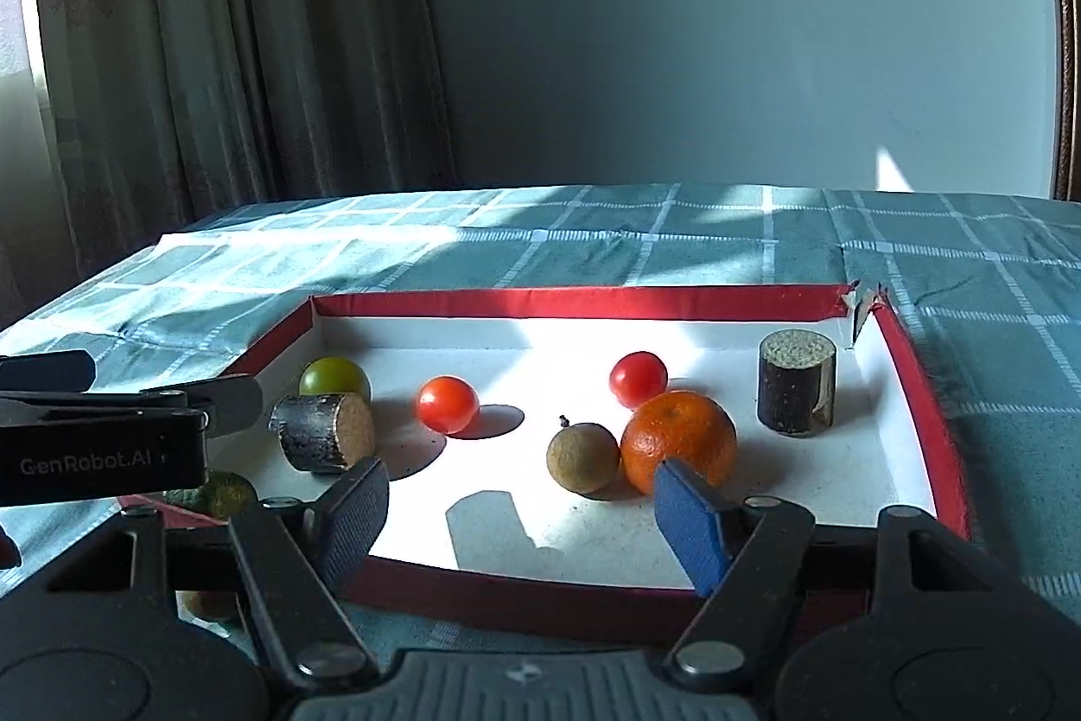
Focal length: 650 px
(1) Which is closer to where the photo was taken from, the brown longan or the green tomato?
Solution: brown longan
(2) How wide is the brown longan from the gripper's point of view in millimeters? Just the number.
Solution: 28
